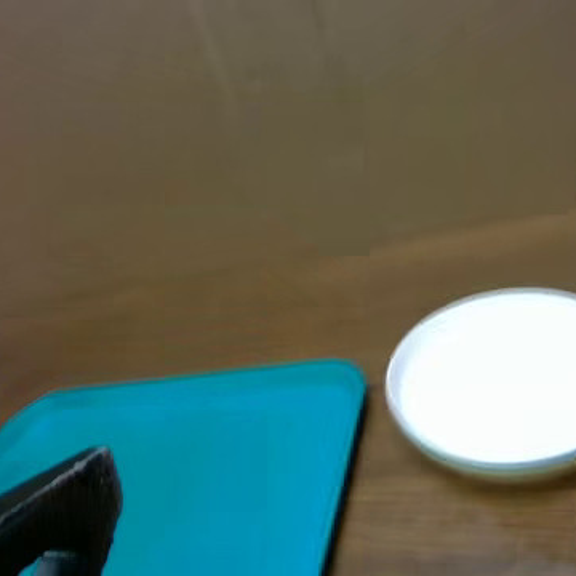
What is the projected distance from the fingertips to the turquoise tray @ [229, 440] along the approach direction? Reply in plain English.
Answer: The axial distance from the jaws to the turquoise tray is 10.9 inches.
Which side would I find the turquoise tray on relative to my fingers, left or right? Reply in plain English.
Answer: Relative to the gripper, the turquoise tray is on the left.
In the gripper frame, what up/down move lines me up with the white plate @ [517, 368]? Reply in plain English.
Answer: The up/down offset of the white plate @ [517, 368] from the tool axis, in the gripper frame, is 6.2 inches down.
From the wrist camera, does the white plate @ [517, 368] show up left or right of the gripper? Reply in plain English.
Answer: The white plate lies to the gripper's right.
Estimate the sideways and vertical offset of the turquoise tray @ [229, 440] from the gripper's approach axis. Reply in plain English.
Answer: To center the turquoise tray @ [229, 440] on the tool axis, the gripper moves 4.7 inches left and 9.2 inches down.
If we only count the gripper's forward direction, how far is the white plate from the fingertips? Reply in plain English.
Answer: The approach depth from the fingertips to the white plate is about 10.8 inches.
